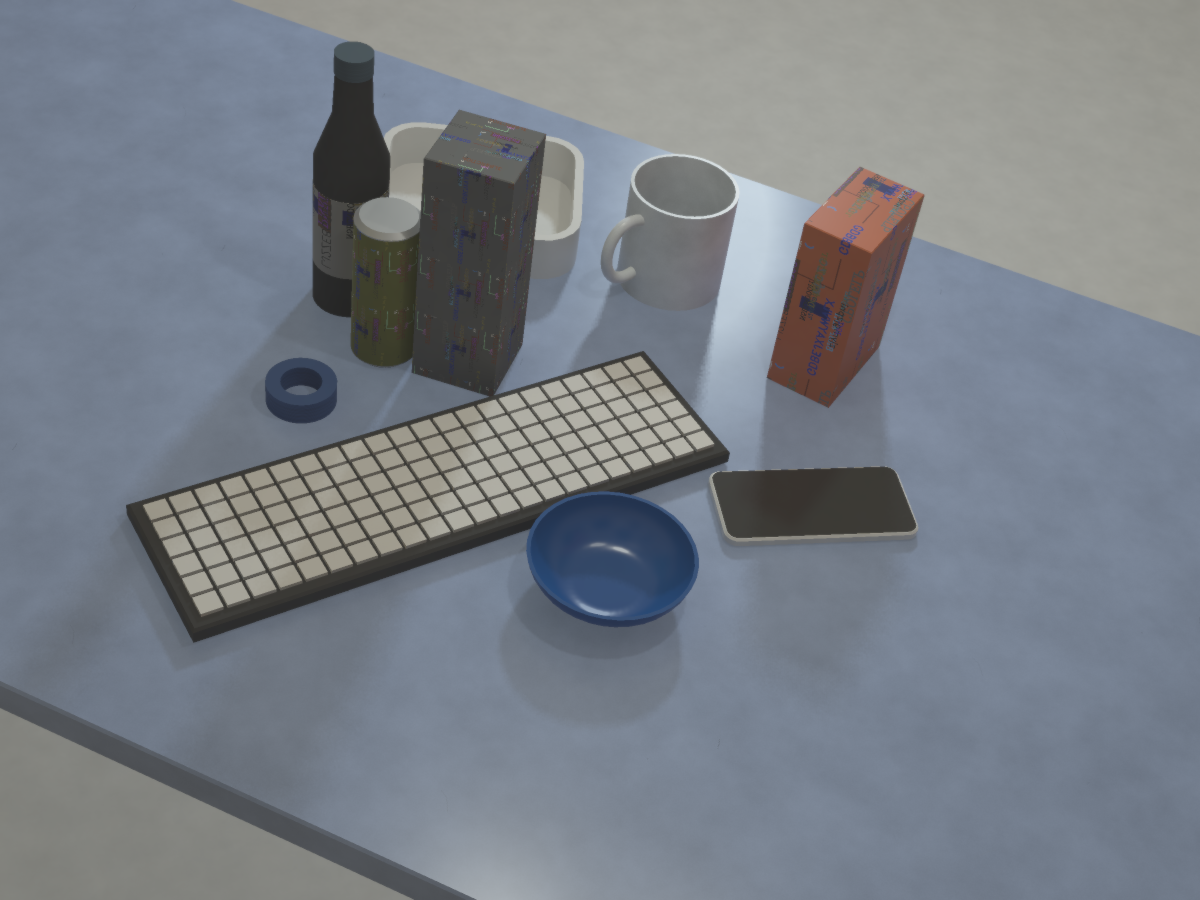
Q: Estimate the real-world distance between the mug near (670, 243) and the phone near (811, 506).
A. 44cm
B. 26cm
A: B.
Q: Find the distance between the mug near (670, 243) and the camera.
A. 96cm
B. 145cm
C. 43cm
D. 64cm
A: B.
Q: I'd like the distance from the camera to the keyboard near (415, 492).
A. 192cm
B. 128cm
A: B.
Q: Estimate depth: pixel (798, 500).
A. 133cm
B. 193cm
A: A.
